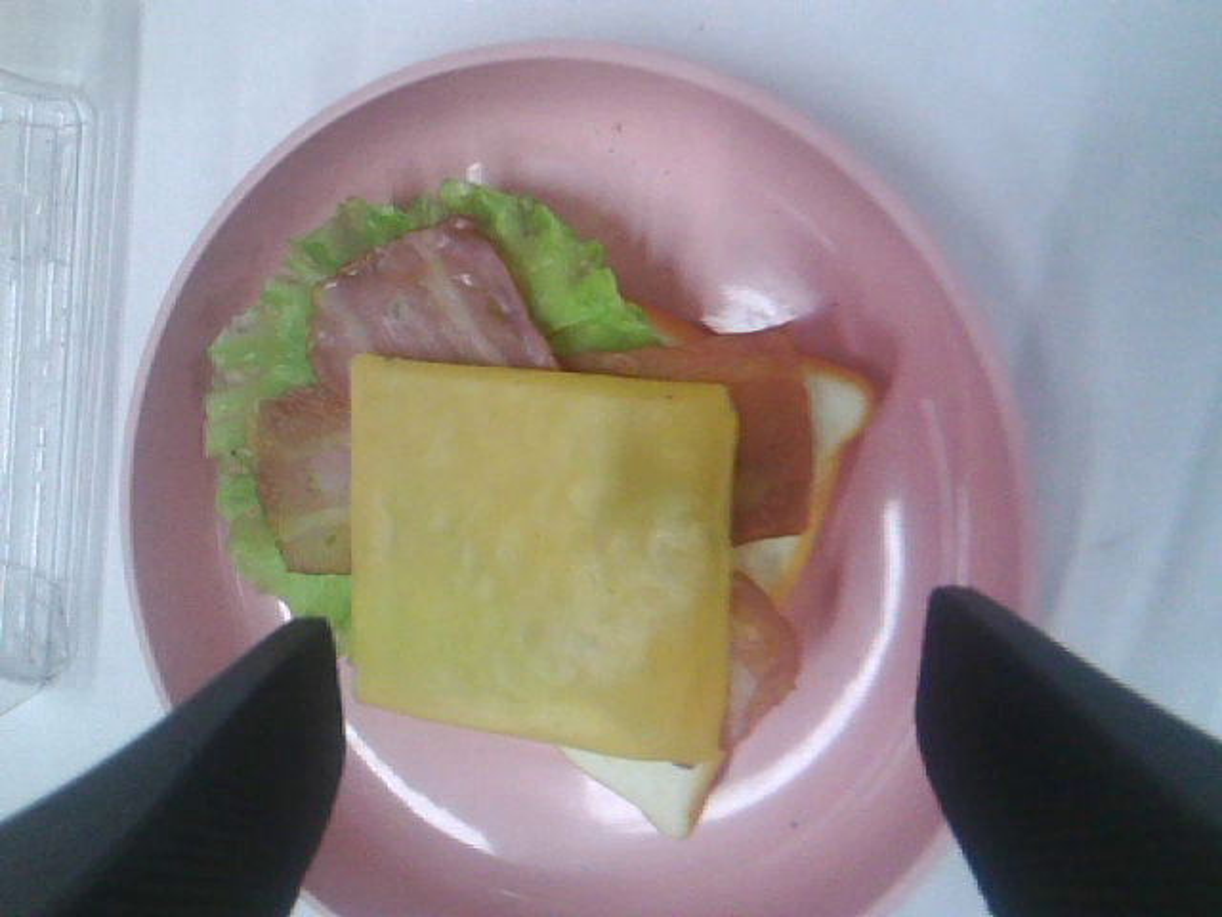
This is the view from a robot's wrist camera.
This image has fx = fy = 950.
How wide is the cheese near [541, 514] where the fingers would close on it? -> approx. 8.3 centimetres
